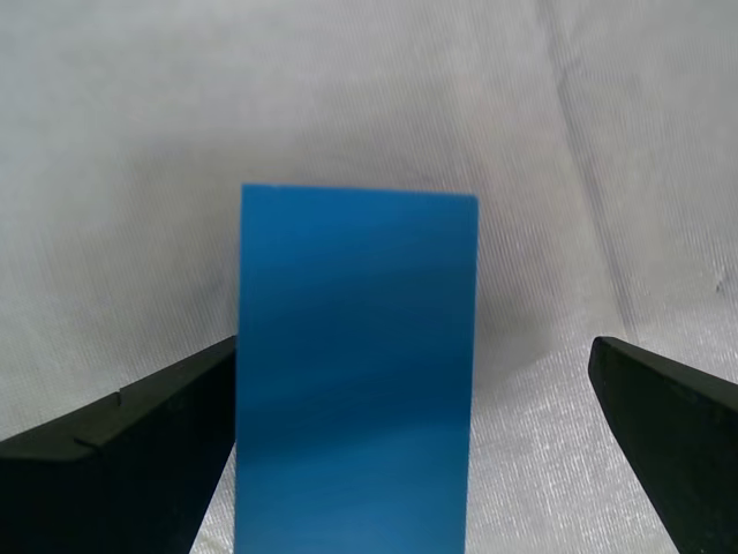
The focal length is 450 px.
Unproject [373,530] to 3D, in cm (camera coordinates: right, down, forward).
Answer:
(-0.1, 4.2, 7.6)

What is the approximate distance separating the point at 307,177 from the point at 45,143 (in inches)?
2.45

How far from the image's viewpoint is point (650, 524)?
124 mm

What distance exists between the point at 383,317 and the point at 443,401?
0.057 ft

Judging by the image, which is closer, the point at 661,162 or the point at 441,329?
the point at 441,329

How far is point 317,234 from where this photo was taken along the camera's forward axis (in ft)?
0.241

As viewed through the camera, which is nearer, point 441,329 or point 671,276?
point 441,329

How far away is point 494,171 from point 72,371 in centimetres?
11.6

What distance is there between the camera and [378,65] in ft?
0.368

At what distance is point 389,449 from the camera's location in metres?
0.076

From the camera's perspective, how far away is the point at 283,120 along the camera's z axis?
0.111 metres

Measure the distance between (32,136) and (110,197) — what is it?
22 mm

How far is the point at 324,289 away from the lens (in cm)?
7.3

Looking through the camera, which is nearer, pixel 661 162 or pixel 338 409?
pixel 338 409

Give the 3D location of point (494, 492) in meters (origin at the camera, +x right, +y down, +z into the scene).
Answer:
(0.031, 0.056, 0.119)

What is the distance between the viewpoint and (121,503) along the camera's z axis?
62 mm

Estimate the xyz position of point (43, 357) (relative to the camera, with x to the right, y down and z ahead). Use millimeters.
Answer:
(-81, 18, 109)

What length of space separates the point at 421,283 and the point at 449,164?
0.051m

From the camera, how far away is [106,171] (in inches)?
4.25

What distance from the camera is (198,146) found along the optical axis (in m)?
0.109
